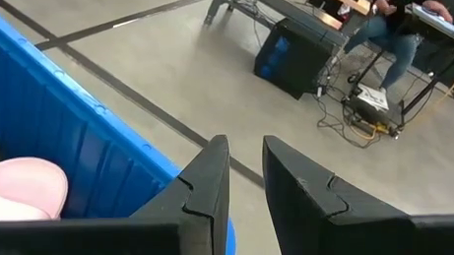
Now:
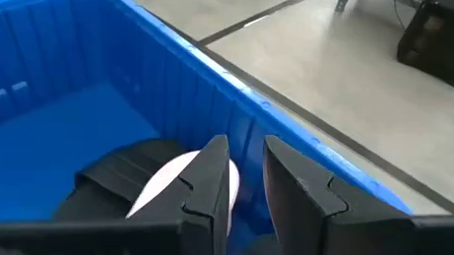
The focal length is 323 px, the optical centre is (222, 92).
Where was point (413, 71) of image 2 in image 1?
[266, 83]
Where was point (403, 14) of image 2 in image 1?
[260, 32]
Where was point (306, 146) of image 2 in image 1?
[137, 152]
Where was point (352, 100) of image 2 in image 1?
[214, 108]
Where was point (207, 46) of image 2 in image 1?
[69, 44]
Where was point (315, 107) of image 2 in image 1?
[180, 113]
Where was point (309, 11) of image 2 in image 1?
[180, 19]
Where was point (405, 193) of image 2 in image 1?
[254, 191]
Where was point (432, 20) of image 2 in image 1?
[282, 41]
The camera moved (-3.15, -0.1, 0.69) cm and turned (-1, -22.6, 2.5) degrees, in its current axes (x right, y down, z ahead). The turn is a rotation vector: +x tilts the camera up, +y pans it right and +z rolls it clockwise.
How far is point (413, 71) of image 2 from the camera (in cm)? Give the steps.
Match in image 1: (266, 83)
Lens distortion: small
With the camera's turn undone = (266, 83) rotated by (1, 22.6, -2.5) degrees = (411, 70)
Parallax in x = 411 - 413 = -2 px, too small to triangulate
Depth: about 241.6 cm
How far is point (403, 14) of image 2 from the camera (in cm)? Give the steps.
Match in image 1: (260, 32)
Lens distortion: small
With the camera's turn undone = (260, 32) rotated by (1, 22.6, -2.5) degrees = (400, 13)
Parallax in x = 400 - 403 = -3 px, too small to triangulate
Depth: about 299.0 cm
